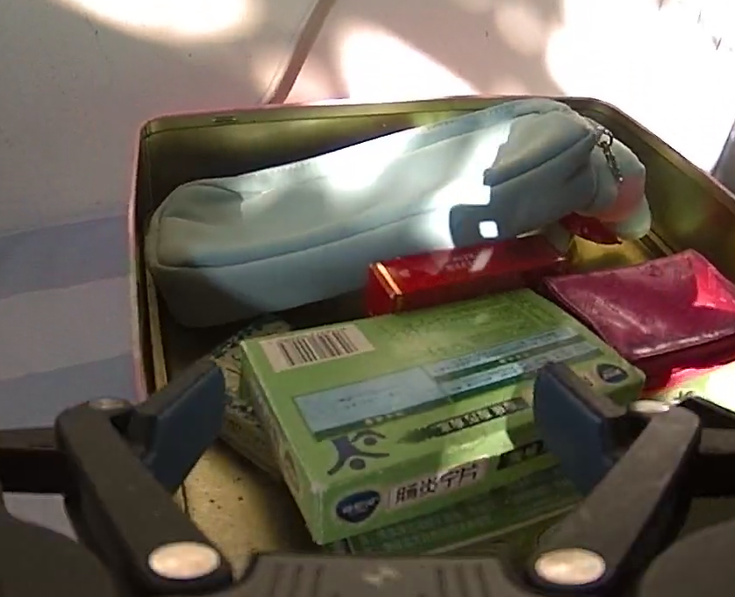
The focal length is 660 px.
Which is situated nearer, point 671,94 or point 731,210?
point 731,210

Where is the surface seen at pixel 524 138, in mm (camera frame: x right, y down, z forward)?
(69, -69, 275)

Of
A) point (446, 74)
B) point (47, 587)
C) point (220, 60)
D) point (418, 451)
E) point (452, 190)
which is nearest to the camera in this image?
point (47, 587)

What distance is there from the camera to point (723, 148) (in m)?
0.527

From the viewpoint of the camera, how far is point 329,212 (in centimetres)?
27.4

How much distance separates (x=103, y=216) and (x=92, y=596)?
1.071ft

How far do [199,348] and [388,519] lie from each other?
12.0 cm

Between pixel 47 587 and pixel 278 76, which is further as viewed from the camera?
pixel 278 76

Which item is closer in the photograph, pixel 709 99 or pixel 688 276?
pixel 688 276

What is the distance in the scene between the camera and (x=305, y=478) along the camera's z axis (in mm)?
171

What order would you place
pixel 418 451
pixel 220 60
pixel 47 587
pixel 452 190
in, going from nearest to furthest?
pixel 47 587, pixel 418 451, pixel 452 190, pixel 220 60

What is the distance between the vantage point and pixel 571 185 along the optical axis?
27.3cm

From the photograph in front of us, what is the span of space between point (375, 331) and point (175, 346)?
9.2cm

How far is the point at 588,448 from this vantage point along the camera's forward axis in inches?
4.47

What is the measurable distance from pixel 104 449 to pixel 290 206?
210 millimetres

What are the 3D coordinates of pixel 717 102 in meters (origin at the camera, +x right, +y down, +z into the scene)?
(0.311, -0.167, 0.505)

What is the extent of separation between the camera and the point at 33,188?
0.326 meters

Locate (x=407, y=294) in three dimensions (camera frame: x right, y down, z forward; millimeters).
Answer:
(14, -1, 239)

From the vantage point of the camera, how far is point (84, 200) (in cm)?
34.6

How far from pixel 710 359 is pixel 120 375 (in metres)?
0.240

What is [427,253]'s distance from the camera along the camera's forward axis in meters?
0.260

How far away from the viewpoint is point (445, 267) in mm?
253

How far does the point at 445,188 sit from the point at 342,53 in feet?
0.504
